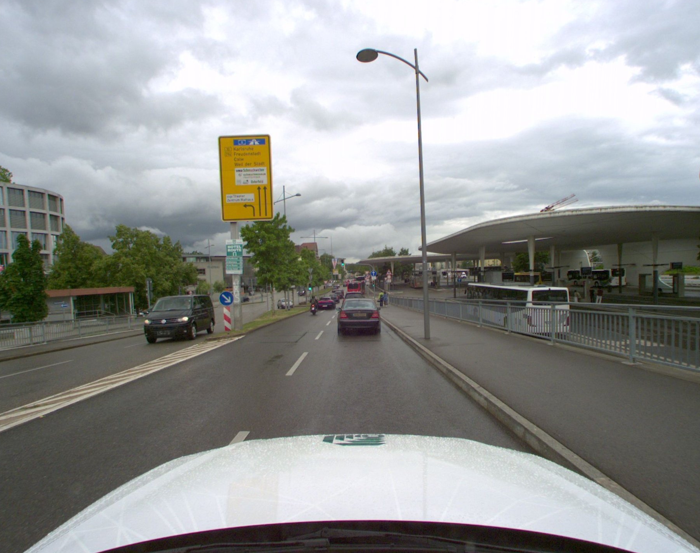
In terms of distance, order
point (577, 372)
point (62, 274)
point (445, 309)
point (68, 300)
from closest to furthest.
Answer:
point (577, 372) < point (445, 309) < point (68, 300) < point (62, 274)

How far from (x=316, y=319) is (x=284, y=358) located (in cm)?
1425

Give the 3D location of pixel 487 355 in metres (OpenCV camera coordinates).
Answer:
(2.84, 1.62, 7.73)

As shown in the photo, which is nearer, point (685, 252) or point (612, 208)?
point (612, 208)

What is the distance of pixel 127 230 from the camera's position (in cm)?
4485

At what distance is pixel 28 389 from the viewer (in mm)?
7079

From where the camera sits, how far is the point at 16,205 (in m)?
64.2

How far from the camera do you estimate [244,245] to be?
1071 inches

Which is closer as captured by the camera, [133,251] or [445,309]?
[445,309]

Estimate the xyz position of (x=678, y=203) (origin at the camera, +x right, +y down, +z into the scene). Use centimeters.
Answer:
(2068, -449, 2396)

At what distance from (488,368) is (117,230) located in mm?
48288

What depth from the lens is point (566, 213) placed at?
2385 cm

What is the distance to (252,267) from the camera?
26333 millimetres

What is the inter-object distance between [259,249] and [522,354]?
69.1ft

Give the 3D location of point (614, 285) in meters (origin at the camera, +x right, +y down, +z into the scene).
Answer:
(35.62, 1.28, 50.79)

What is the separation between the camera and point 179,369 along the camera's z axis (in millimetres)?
7974

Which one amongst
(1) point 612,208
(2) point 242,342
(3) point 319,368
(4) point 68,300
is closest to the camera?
(3) point 319,368

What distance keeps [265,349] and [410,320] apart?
29.9 ft

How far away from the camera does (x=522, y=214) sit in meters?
25.8

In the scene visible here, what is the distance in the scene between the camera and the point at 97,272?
4317cm

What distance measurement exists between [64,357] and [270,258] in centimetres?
1586

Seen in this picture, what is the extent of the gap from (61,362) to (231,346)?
4.86m
